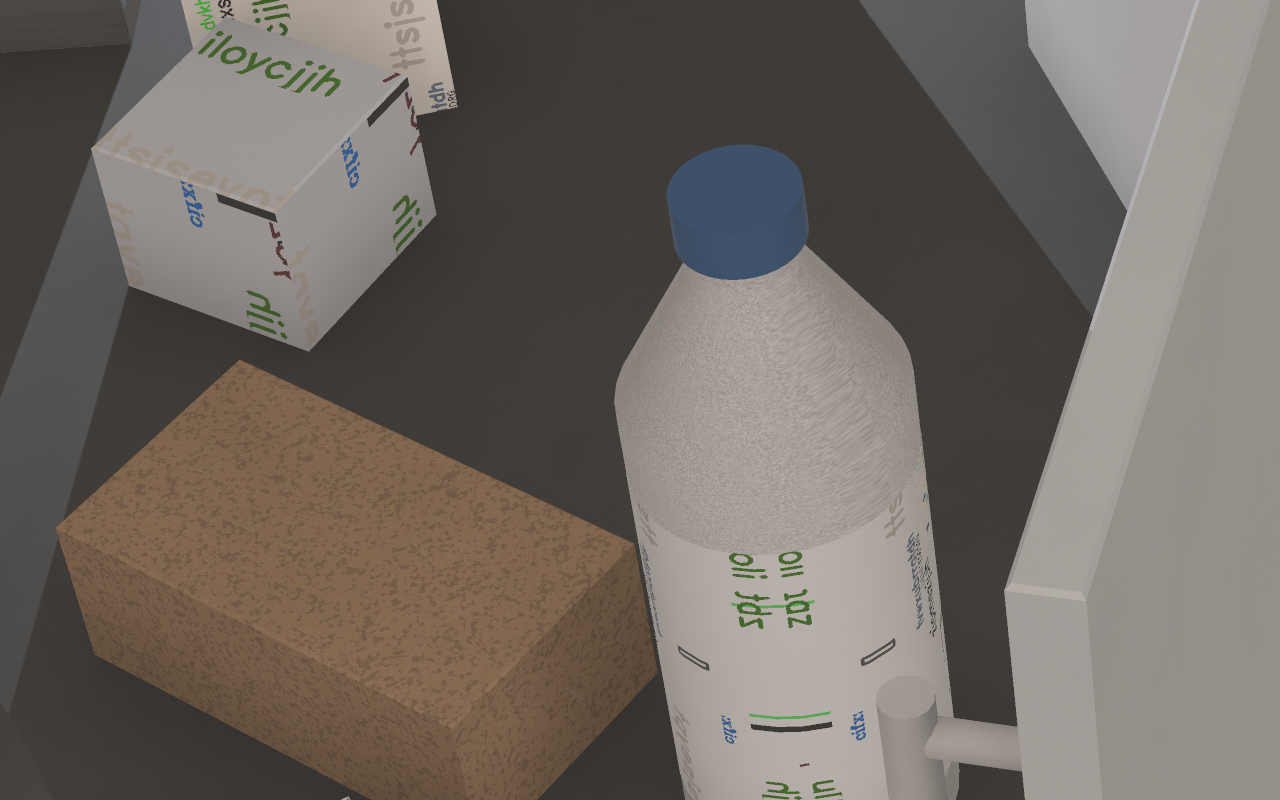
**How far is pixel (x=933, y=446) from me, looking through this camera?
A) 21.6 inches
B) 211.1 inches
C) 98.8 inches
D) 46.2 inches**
D

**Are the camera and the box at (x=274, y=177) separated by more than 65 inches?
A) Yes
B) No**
B

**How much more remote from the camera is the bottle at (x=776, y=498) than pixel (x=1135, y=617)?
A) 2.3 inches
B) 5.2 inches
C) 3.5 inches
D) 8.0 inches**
D

